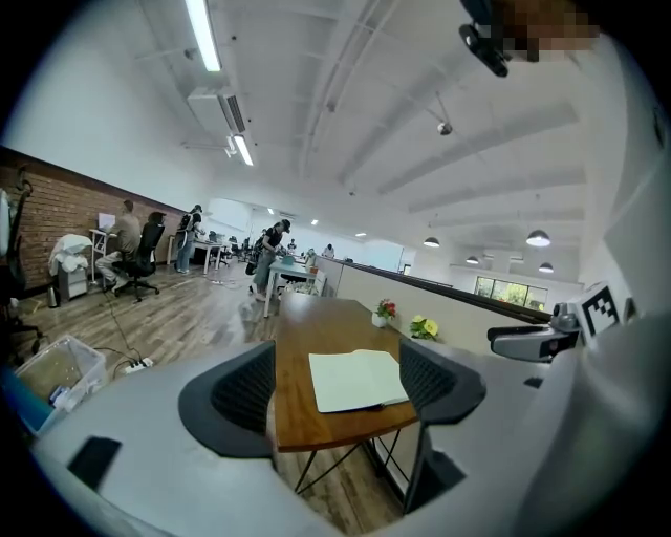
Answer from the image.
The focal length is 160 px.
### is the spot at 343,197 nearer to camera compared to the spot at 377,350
no

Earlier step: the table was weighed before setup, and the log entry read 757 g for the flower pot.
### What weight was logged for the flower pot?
757 g

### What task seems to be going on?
Possibly handling the open notebook

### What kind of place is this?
It is a large, open indoor workspace with a wood-look floor and a high white ceiling.

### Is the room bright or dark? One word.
Bright

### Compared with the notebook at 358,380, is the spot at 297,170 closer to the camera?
no

